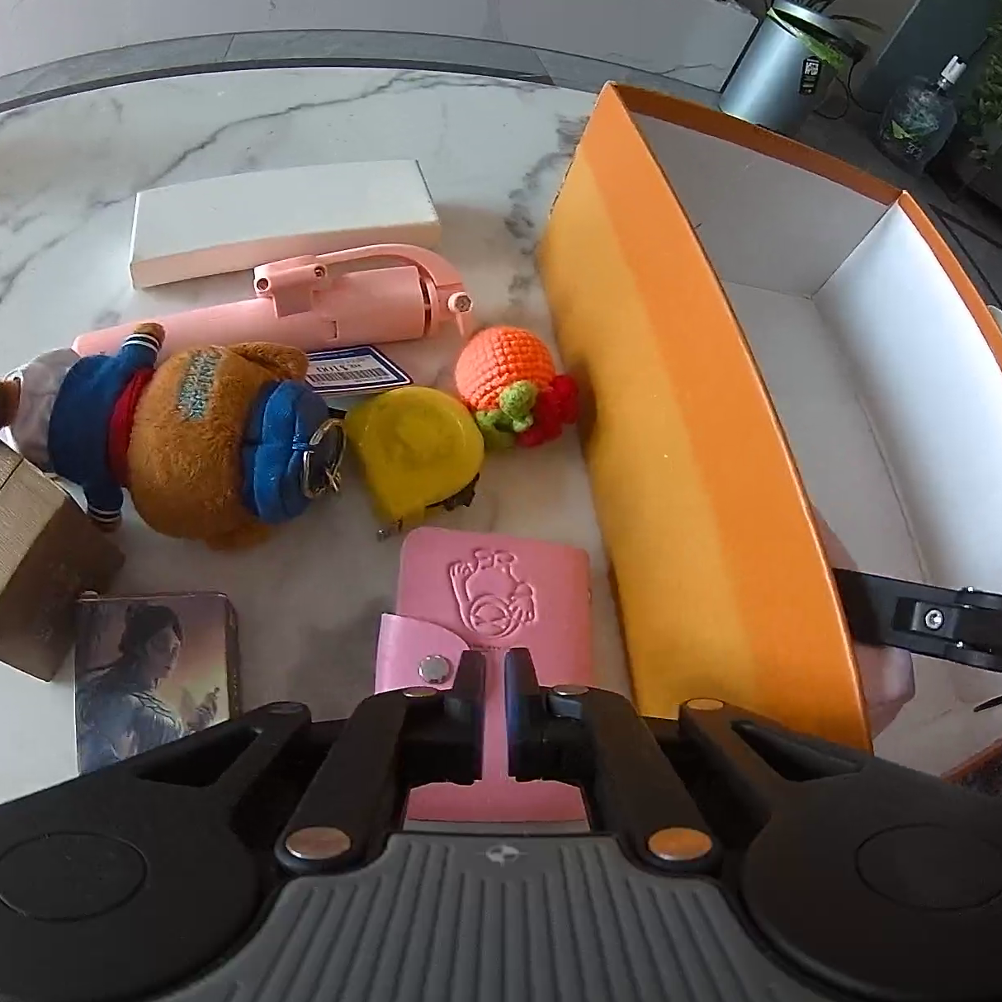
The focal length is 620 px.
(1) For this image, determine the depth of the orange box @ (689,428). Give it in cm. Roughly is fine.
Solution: 19 cm
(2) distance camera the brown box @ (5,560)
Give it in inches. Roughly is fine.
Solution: 6 in
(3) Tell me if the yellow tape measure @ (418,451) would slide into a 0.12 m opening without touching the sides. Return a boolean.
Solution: true
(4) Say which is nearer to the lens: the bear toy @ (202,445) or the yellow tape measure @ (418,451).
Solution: the bear toy
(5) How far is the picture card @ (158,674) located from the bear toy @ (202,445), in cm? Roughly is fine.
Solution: 8 cm
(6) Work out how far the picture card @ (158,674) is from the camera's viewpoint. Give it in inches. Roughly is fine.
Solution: 7 in
